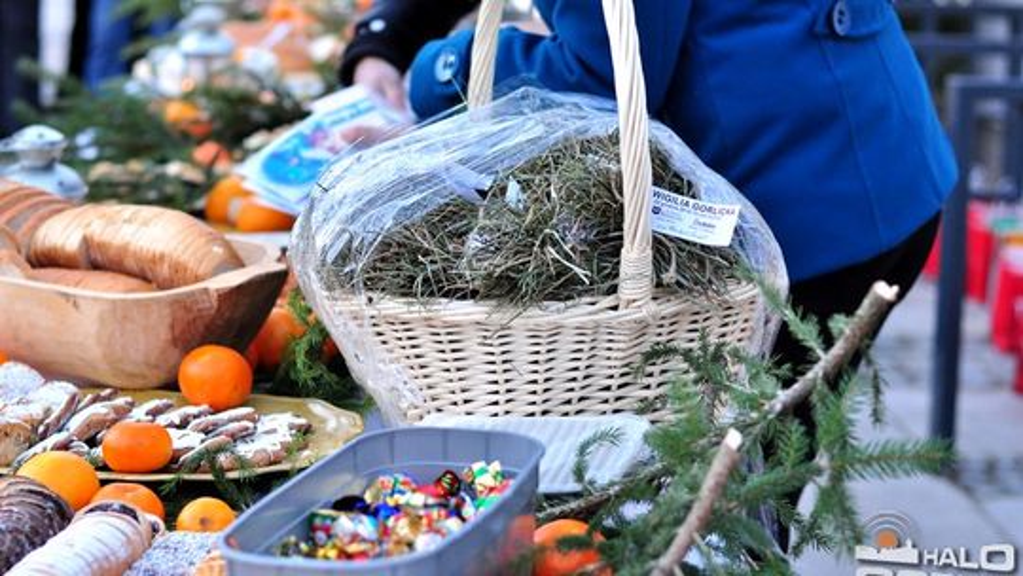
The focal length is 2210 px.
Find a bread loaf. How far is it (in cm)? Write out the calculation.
Position in the image: (135, 245)
Edge pixels: (35, 235), (241, 260)
Size in the image = √((241 − 35)² + (260 − 235)²) = 208 px
Physical size ≈ 23.0 cm
Distance = focal length × physical size / size in the image = 2210 × 23.0 / 208 = 244.4 cm
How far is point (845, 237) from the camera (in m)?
2.516
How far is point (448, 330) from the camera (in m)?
2.070
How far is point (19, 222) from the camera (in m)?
2.515
